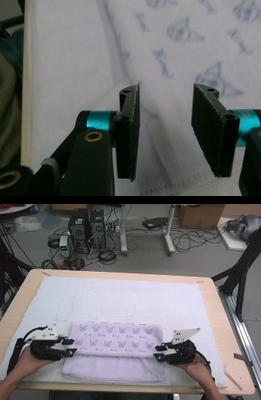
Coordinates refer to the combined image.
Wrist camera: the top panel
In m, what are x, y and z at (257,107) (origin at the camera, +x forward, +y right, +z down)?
(0.131, 0.084, 0.006)

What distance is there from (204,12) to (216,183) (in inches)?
6.01

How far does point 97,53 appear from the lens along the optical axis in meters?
0.193

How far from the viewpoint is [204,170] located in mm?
111

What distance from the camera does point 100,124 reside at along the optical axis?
81 millimetres

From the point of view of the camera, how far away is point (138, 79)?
165mm

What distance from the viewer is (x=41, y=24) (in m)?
0.236

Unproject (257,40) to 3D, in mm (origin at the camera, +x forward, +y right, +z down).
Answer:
(162, 105, -47)

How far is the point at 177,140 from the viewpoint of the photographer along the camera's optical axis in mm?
120

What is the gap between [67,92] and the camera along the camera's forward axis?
17.5cm

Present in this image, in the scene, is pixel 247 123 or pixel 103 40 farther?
pixel 103 40

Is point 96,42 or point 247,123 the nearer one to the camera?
point 247,123

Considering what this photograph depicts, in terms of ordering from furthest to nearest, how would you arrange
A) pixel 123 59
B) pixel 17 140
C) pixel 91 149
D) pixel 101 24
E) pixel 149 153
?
pixel 17 140 > pixel 101 24 > pixel 123 59 > pixel 149 153 > pixel 91 149

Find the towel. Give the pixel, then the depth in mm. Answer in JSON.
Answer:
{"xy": [209, 27], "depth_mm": 180}

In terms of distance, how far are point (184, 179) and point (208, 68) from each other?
0.088 metres

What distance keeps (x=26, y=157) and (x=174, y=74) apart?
0.126 metres

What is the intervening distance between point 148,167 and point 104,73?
0.288ft

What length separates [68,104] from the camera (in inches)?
6.63
